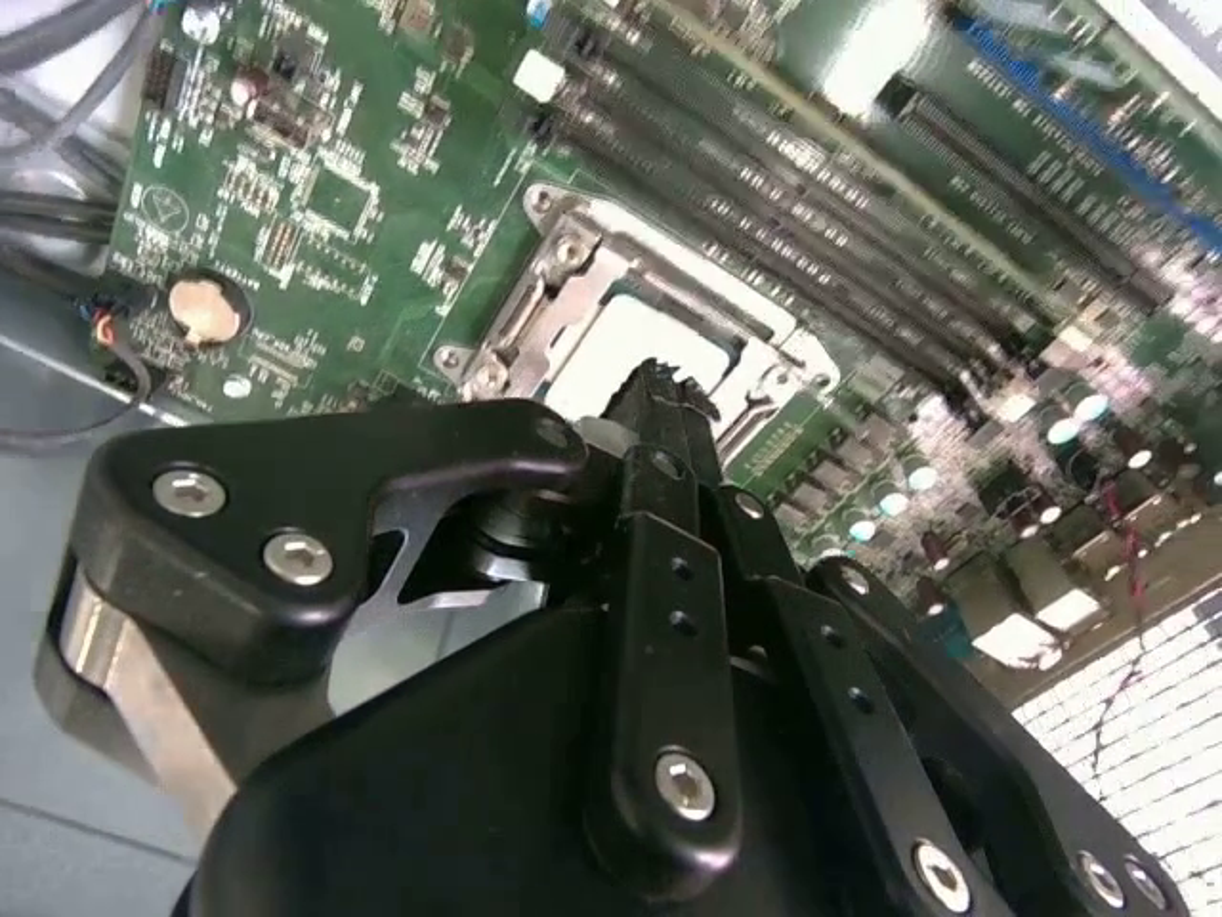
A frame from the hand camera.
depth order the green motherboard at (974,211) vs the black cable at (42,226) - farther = black cable
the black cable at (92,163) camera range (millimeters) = 209
